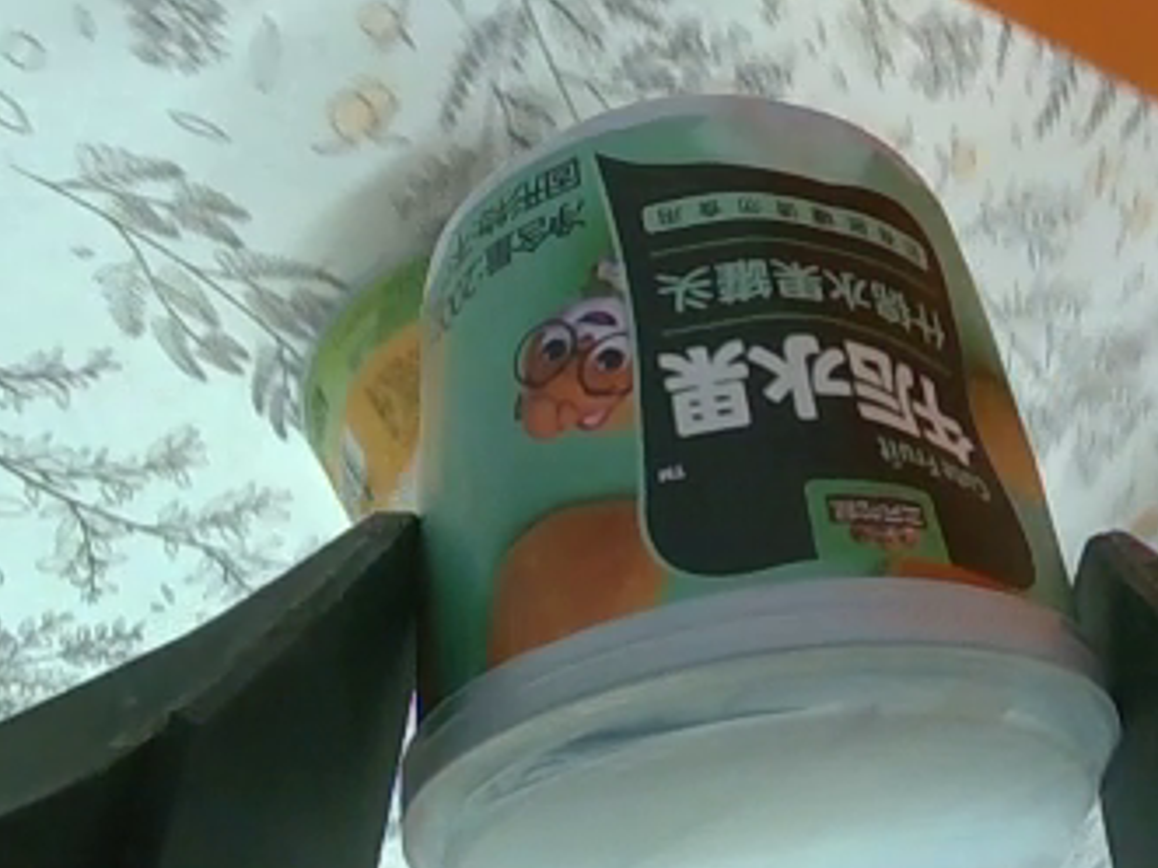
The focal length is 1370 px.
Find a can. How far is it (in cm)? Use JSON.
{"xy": [760, 684], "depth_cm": 10.9}
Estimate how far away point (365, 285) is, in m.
0.296
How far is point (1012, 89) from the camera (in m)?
0.375
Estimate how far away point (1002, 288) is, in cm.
41.9
